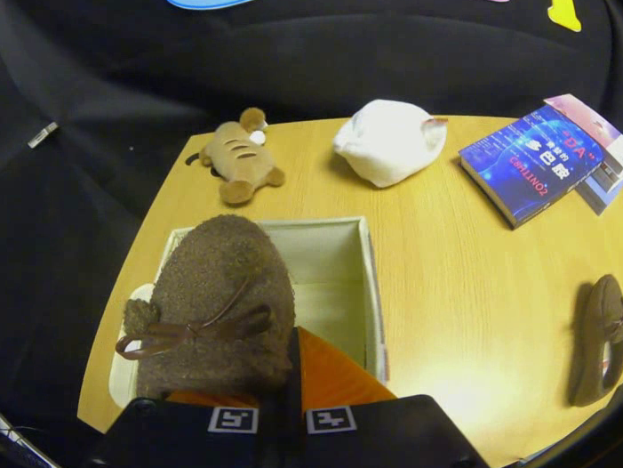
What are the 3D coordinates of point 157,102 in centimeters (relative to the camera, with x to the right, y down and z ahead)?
(-41.3, -40.5, 63.6)

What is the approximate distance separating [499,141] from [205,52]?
0.641 m

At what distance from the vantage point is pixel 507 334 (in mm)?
298

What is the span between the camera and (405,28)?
0.432 meters

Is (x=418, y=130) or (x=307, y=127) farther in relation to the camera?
(x=307, y=127)

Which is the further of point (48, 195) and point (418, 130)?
point (48, 195)

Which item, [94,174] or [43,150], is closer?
[43,150]

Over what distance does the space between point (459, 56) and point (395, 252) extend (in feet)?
1.727

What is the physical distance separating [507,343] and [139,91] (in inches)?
38.61

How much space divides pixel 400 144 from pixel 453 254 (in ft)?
0.644

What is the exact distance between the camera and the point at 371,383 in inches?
3.79

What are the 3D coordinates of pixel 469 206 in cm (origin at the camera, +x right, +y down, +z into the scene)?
(25.6, -4.5, 41.9)

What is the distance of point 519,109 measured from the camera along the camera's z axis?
0.557 metres

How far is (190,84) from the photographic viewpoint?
1.915 feet

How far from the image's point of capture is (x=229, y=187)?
458 millimetres

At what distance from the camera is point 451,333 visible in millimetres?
321

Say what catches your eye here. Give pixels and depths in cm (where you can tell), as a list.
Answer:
- fuzzy brown shoe (215, 300)
- brown plush toy (240, 159): 48.2 cm
- white plush toy (388, 141): 39.1 cm
- table (473, 282): 35.2 cm
- open white storage box (371, 291)

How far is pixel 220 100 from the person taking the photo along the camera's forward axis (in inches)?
24.81
